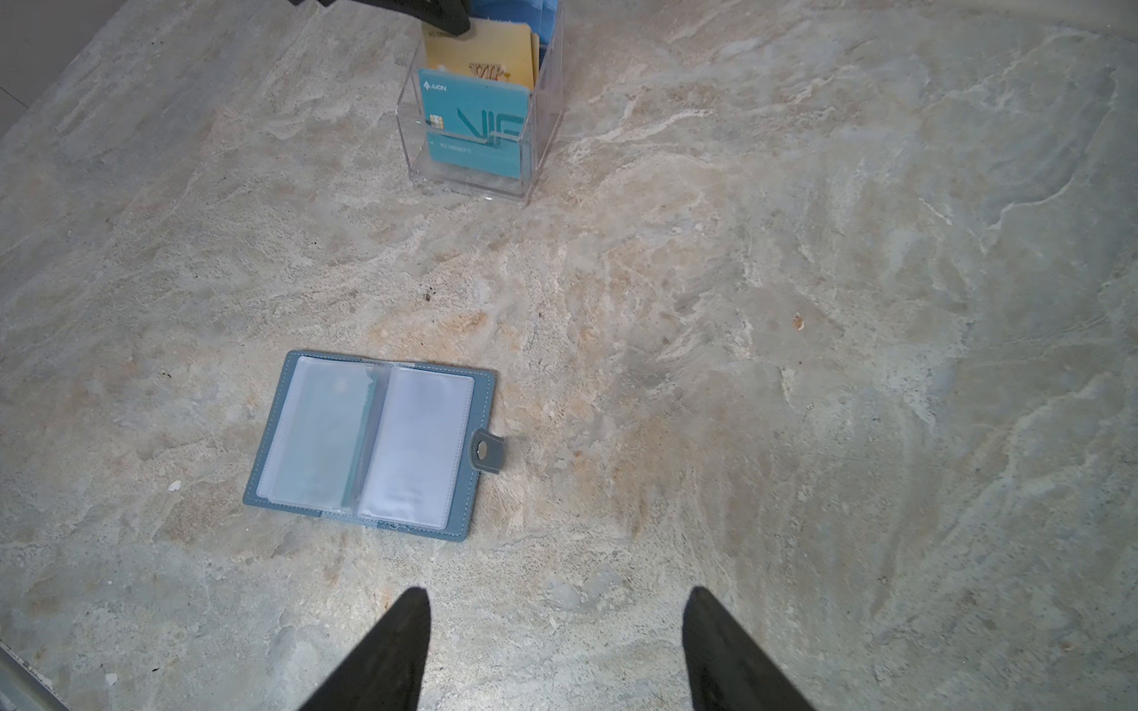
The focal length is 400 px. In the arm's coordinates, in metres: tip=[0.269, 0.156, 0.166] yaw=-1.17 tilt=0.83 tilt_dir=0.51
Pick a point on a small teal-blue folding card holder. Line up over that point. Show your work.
Small teal-blue folding card holder: at (375, 442)
Where the gripper would land: (575, 568)
Gap right in the picture ~ -0.131 m
Gap up in the picture ~ 0.073 m
Picture right, in the arm's axes = (cos(yaw), sin(yaw)) = (cos(-1.17), sin(-1.17)) = (0.390, -0.921)
Picture up, in the arm's axes = (-sin(yaw), cos(yaw)) = (0.921, 0.390)
Move = gap right * picture right + gap up * picture up = -0.131 * (0.390, -0.921) + 0.073 * (0.921, 0.390) = (0.016, 0.149) m
Goal = tip + move = (0.269, 0.156) + (0.016, 0.149) = (0.285, 0.305) m
Length of the move = sqrt(0.016**2 + 0.149**2) = 0.150 m
Lined up to begin with (within 0.02 m)? 0.150 >= 0.02, so no
